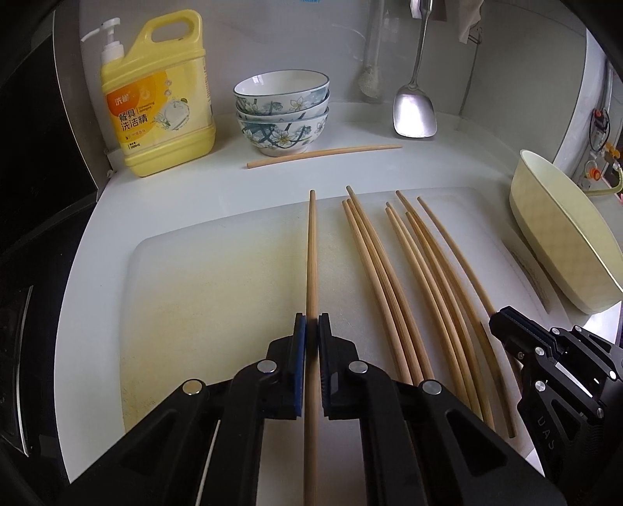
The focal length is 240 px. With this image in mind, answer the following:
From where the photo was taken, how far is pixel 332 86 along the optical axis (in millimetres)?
330

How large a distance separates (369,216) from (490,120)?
47.8cm

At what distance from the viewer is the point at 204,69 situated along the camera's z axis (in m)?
0.203

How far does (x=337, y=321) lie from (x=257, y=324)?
0.049 m

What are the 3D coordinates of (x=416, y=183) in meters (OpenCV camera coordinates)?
(0.128, -0.093, 0.263)

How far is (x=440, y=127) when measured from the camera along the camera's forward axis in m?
0.431

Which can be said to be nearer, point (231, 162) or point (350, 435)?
point (350, 435)

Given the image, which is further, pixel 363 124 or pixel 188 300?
pixel 363 124

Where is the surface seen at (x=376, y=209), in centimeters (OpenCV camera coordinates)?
(5.9, -4.5, 20.6)

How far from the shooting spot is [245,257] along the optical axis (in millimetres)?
169

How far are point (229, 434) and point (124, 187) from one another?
1.189 ft

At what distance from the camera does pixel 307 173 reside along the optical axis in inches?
10.34

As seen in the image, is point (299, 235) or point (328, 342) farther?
point (299, 235)

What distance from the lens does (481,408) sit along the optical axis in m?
0.096

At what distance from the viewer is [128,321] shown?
0.434 ft

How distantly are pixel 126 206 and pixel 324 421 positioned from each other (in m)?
0.309

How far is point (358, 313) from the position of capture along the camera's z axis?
146 millimetres

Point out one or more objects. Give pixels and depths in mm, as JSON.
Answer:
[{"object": "white cutting board", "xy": [218, 280], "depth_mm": 157}, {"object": "ninth chopstick", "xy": [323, 153], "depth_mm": 290}]
